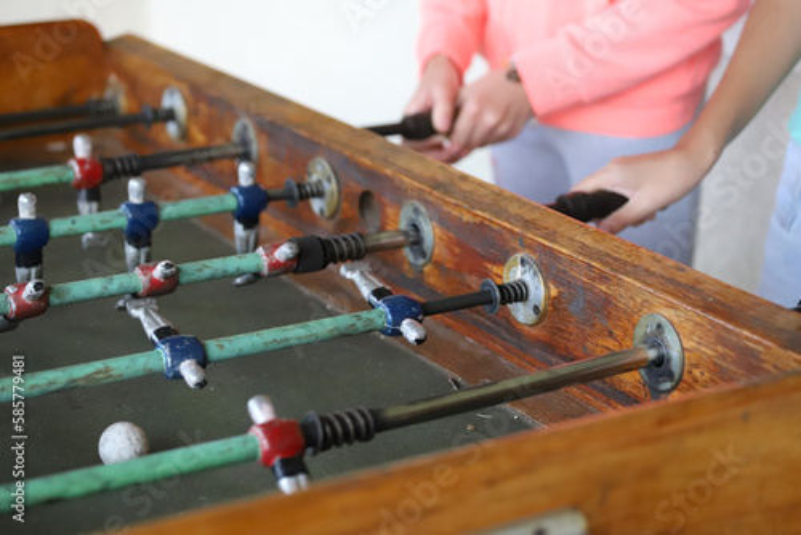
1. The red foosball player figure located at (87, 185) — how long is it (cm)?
10.7
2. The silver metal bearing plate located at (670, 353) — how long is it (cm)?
5.9
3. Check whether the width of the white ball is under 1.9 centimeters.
no
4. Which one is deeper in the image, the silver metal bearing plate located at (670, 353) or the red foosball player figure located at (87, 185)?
red foosball player figure
